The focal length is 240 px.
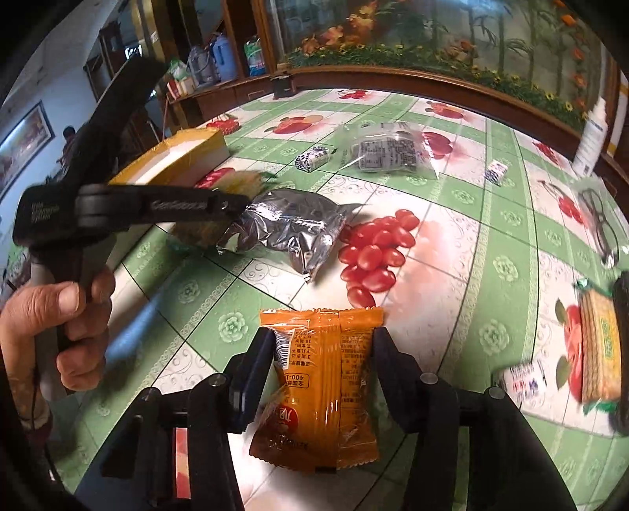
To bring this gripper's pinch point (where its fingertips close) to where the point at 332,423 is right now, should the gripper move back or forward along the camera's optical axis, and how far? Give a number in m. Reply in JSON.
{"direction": "back", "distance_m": 0.045}

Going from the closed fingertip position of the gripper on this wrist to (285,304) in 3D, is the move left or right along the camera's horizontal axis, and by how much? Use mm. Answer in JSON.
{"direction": "left", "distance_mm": 23}

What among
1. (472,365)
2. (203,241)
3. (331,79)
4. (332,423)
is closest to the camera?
(332,423)

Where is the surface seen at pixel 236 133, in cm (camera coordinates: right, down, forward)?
(-14.5, -23.4, 34.7)

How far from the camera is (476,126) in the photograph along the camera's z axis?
0.962ft

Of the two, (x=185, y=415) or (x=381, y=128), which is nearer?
(x=185, y=415)

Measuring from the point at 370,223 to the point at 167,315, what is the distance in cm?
16.8

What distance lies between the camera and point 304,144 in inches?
10.88

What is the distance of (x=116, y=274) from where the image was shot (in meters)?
0.19

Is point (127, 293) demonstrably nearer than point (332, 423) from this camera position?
No

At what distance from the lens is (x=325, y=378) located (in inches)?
3.79

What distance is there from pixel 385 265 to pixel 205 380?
0.12 m

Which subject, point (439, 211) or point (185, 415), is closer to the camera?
point (185, 415)

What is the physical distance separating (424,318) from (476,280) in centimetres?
5.0

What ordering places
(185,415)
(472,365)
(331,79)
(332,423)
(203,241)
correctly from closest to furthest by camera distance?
1. (185,415)
2. (332,423)
3. (472,365)
4. (203,241)
5. (331,79)

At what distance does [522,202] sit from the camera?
17.8 centimetres

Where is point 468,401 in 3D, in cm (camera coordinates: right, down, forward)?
(5.2, 4.6, 6.4)

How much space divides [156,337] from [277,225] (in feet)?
0.39

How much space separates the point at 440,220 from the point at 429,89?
41.14 inches

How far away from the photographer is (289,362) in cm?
10.3

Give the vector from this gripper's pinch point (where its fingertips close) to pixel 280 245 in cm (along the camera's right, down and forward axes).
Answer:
(-2.6, -5.2, 2.0)

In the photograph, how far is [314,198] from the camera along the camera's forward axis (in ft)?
0.55

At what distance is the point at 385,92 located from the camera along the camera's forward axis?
15.77 inches

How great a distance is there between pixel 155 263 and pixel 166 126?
2.42 m

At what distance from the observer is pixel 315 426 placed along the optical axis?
0.08m

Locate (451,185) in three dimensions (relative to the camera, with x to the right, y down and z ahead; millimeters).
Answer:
(127, -82, 199)

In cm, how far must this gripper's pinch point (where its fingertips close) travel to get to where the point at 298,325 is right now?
2.0
